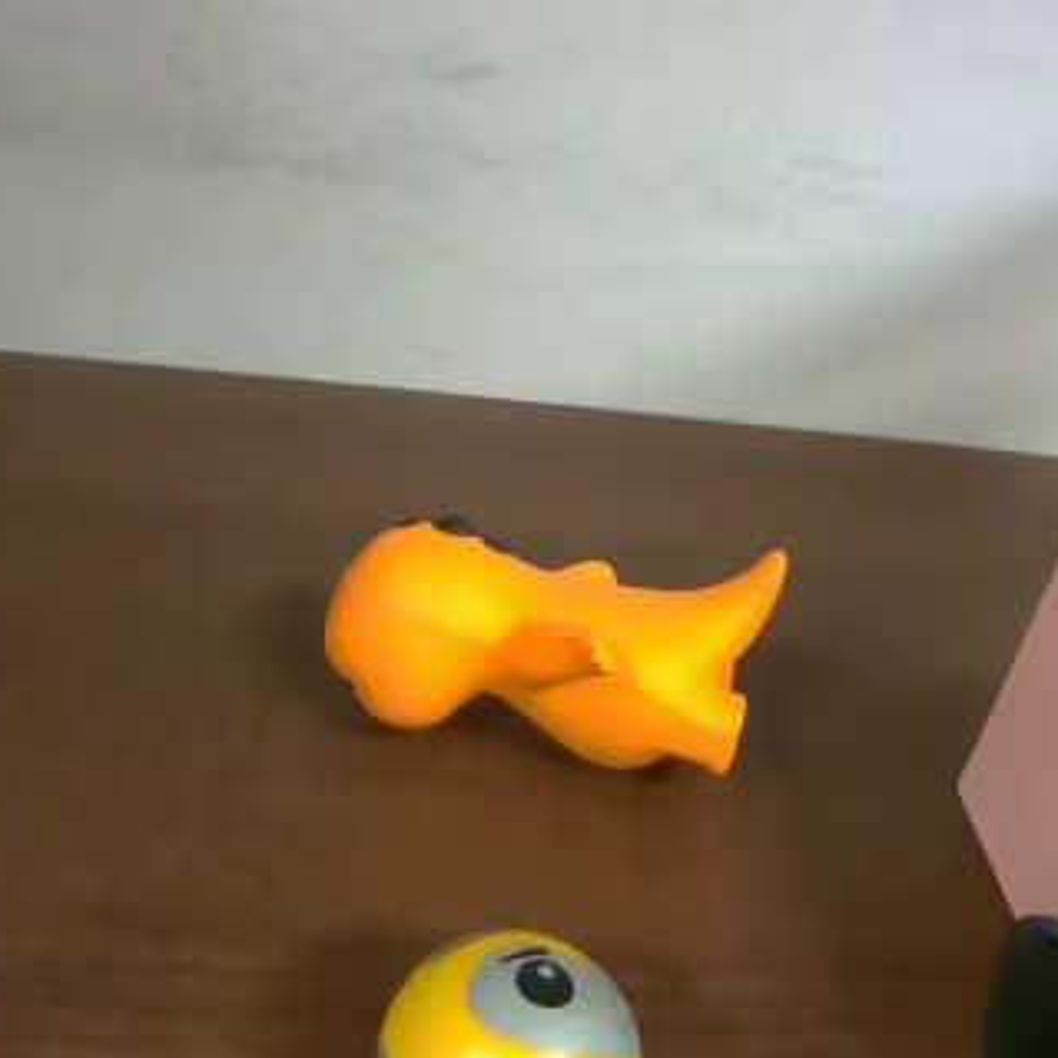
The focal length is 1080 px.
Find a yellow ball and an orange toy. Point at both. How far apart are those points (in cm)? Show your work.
Yellow ball: pixel (509, 1033), depth ≈ 22.0 cm
Orange toy: pixel (605, 658), depth ≈ 32.1 cm
Difference across the image ≈ 7.7 cm
Depth difference = 32.1 − 22.0 = 10.1 cm
Distance = √(difference across the image² + depth difference²) = √(7.7² + 10.1²) = 12.7 cm
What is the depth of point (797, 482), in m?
0.560
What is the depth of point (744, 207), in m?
0.560
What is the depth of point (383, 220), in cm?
57.2
